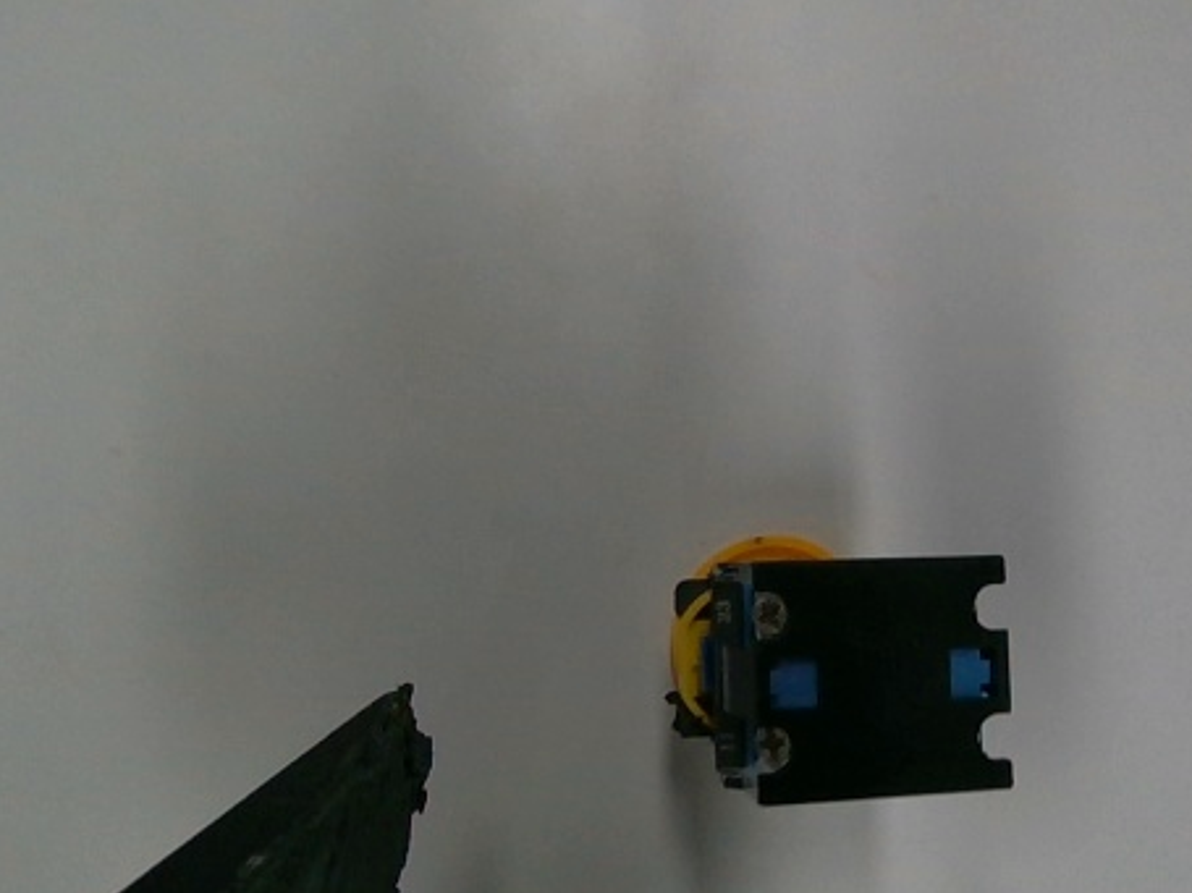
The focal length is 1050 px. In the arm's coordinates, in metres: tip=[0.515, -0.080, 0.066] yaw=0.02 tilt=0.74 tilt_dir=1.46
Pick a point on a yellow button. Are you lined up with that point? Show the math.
Yellow button: at (876, 676)
Going straight down, the gripper lands at: (803, 736)
Offset right in the picture: about 0.009 m
Offset up in the picture: about 0.008 m
Picture right, in the arm's axes = (cos(yaw), sin(yaw)) = (cos(0.02), sin(0.02)) = (1.000, 0.020)
Picture up, in the arm's axes = (-sin(yaw), cos(yaw)) = (-0.020, 1.000)
Move = offset right * picture right + offset up * picture up = 0.009 * (1.000, 0.020) + 0.008 * (-0.020, 1.000) = (0.009, 0.008) m
Goal = tip + move = (0.515, -0.080) + (0.009, 0.008) = (0.524, -0.072) m
Distance to move = sqrt(0.009^2 + 0.008^2) = 0.012 m
Lined up (within 0.02 m)? 0.012 < 0.02, so yes
